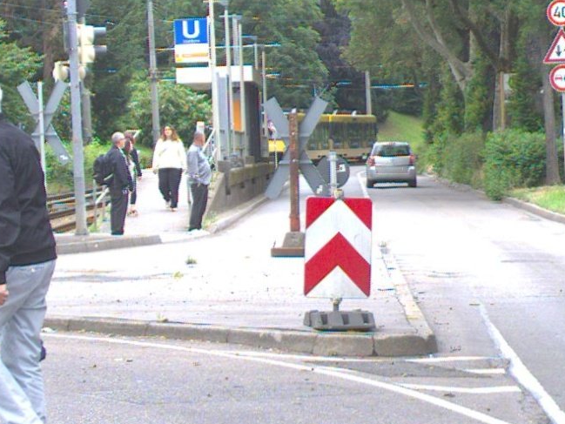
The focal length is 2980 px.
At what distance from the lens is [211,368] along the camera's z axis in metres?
19.9

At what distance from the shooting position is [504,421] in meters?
16.4

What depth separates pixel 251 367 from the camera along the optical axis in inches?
784

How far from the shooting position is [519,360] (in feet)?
69.7

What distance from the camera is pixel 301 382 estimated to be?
18936mm

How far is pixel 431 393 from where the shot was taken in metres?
18.3

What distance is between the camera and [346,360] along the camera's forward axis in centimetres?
2112

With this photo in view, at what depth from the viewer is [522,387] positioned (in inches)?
741

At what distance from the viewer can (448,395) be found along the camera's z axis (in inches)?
707
